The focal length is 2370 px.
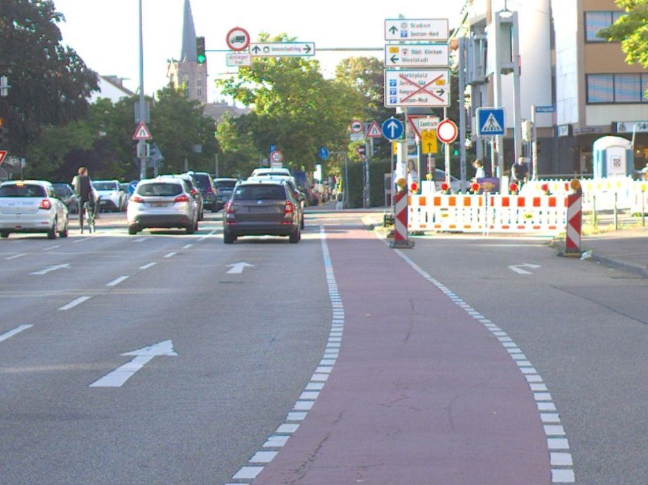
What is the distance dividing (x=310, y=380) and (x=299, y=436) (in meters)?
3.51

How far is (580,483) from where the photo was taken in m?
11.7

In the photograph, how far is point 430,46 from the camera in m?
70.5

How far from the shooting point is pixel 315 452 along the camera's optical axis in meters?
12.9

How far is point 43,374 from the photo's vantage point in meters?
18.0

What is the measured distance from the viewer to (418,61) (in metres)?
70.5

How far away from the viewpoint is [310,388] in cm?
1664

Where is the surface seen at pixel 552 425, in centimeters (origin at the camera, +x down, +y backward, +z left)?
(110, -1435, -138)

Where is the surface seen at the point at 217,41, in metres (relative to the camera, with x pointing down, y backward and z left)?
(-5.92, -70.30, 3.14)

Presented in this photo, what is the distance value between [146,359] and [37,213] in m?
40.7

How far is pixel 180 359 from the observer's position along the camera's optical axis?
1935cm

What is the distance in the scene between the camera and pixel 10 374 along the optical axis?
1802cm

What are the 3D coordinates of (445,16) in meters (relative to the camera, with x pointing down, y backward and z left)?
(-6.70, -70.51, -3.62)

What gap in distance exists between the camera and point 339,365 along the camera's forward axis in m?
18.6
